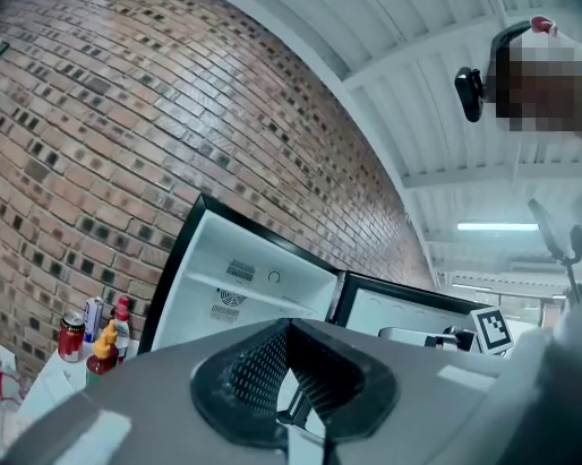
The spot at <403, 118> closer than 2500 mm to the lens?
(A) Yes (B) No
(A) Yes
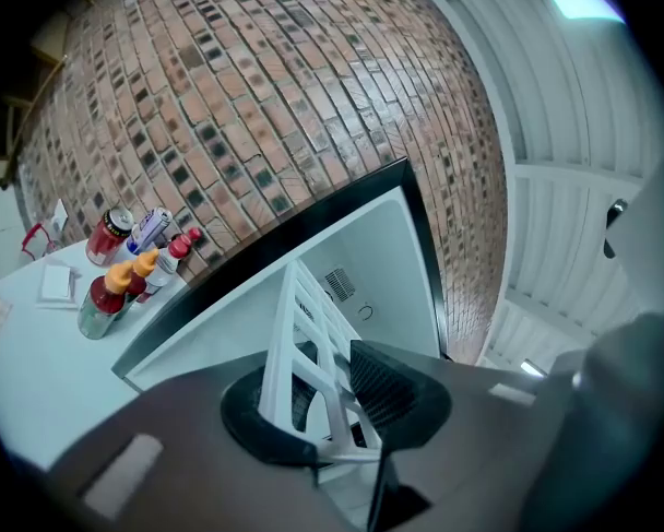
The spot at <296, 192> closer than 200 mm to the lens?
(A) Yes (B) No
(B) No
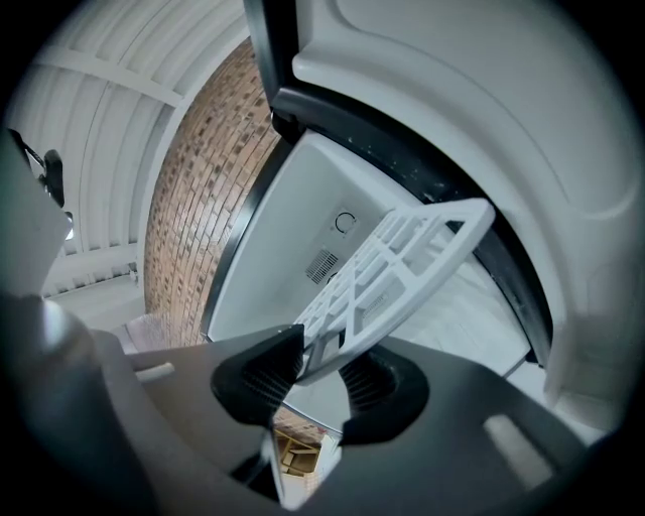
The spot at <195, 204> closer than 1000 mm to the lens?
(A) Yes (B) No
(A) Yes
